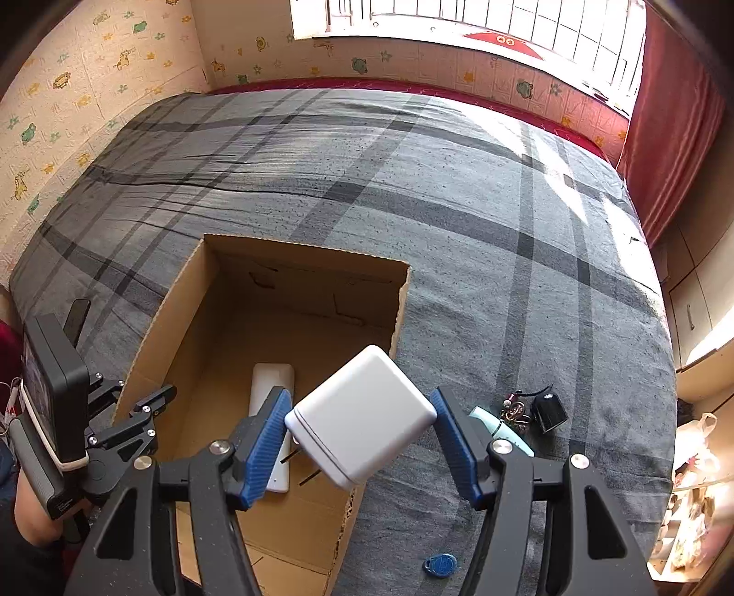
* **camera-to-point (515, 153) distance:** 49.8 centimeters.
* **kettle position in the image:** Not in this picture.
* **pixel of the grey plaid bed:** (320, 151)
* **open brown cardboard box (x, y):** (302, 256)
